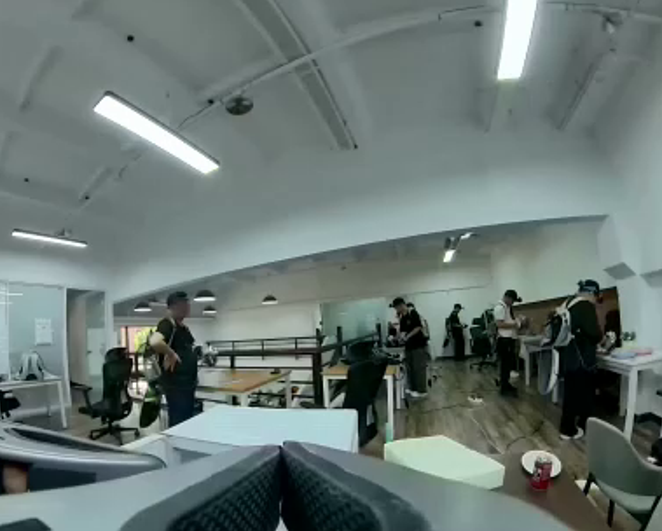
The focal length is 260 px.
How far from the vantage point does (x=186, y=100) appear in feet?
7.03

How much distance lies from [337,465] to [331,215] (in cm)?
321.1

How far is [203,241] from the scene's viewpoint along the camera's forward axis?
145.19 inches

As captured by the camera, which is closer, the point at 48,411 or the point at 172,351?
the point at 172,351

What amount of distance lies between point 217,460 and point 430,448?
0.92 metres

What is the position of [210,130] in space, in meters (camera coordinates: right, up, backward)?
(-1.286, 1.570, -2.685)

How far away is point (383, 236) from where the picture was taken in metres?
2.98

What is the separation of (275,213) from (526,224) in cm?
294.4

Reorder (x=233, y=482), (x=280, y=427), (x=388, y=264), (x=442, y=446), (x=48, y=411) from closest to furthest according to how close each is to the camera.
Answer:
(x=233, y=482)
(x=280, y=427)
(x=442, y=446)
(x=48, y=411)
(x=388, y=264)

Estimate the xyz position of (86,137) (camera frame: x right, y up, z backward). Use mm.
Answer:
(-2500, 1525, -2035)

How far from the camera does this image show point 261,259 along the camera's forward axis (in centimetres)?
339.8

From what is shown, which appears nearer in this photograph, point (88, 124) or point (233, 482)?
point (233, 482)

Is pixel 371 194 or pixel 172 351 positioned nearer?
pixel 172 351

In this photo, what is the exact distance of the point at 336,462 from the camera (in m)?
0.08

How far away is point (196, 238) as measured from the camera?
3.73 metres

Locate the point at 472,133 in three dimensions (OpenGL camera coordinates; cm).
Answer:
(164.3, 154.5, -287.9)

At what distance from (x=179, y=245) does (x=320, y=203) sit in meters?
2.37

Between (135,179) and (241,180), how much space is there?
4.917 ft

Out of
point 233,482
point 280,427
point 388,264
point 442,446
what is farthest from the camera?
point 388,264

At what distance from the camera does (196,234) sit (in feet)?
12.27

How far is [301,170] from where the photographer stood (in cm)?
341.4

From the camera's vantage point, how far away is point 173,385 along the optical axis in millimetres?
1836

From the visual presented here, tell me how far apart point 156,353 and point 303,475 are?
235.2 cm
